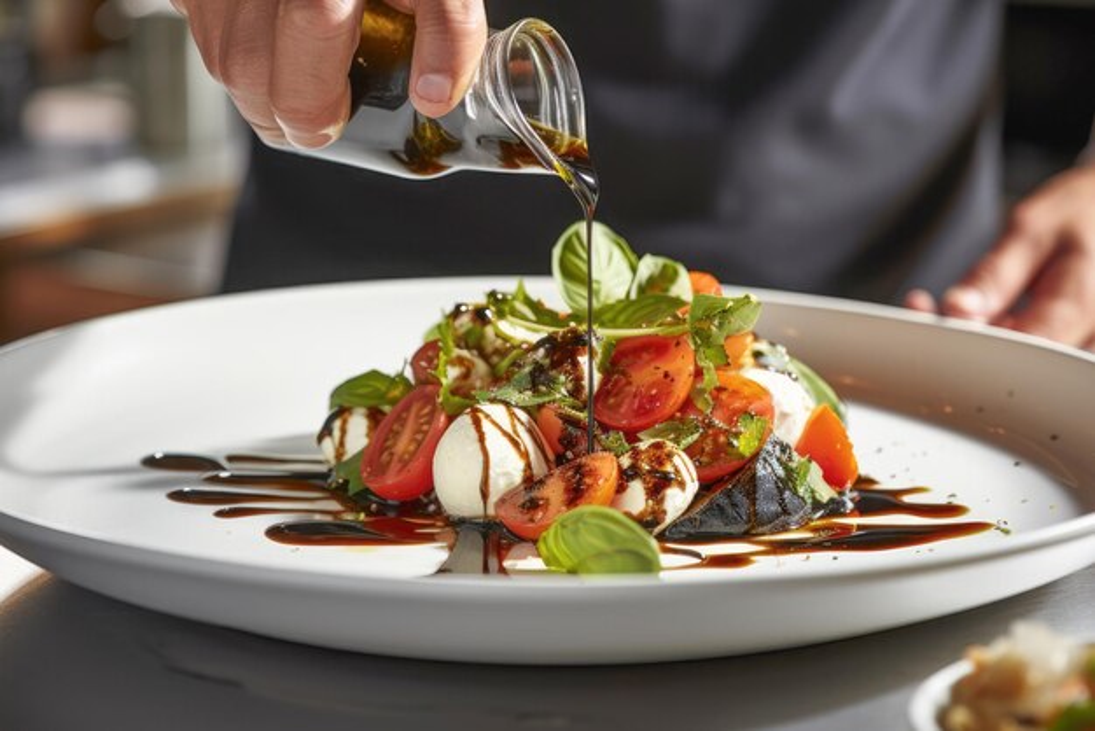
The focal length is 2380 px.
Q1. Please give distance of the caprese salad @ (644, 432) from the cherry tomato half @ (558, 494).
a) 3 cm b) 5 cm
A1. b

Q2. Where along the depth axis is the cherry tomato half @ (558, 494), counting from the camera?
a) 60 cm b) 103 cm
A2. a

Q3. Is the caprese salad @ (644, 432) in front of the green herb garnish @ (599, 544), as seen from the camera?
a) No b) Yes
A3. a

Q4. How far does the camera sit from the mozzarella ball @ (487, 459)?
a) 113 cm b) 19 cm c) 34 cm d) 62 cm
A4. d

